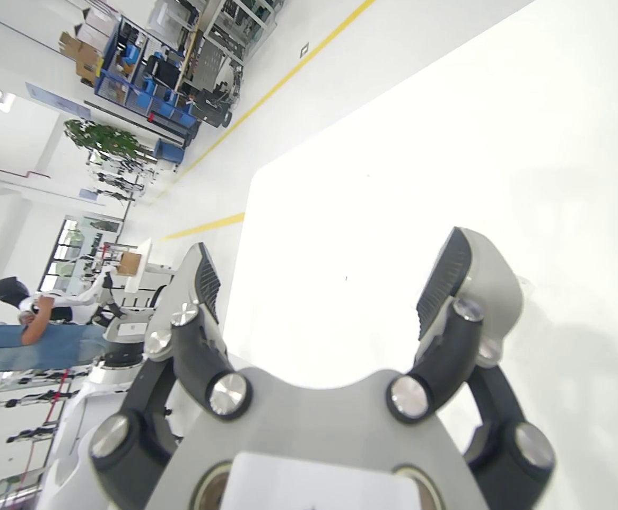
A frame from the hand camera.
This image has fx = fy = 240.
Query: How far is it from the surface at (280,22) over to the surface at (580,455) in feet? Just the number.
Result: 13.3
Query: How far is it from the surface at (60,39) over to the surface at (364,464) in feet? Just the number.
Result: 19.3
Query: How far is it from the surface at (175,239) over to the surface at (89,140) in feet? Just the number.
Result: 8.4
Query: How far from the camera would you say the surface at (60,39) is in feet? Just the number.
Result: 10.8
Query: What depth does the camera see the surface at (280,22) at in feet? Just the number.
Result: 8.8
